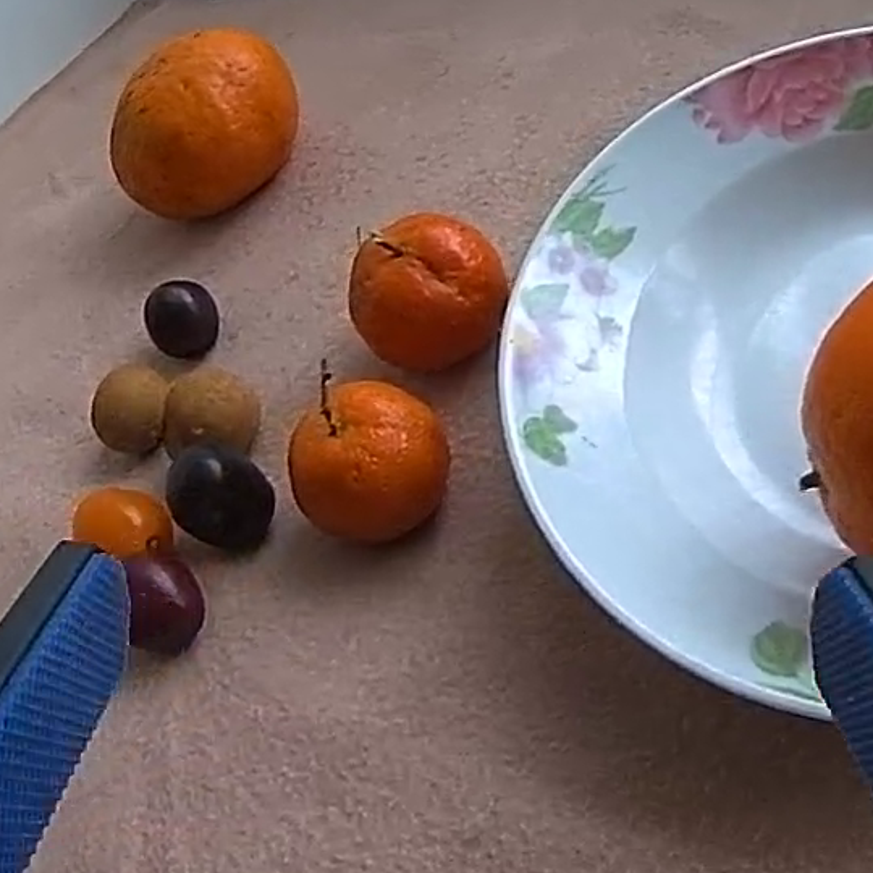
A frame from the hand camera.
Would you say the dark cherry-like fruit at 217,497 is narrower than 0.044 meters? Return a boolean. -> True
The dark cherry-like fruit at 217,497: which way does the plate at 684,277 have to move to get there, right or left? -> Left
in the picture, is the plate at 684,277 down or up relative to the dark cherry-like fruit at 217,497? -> Up
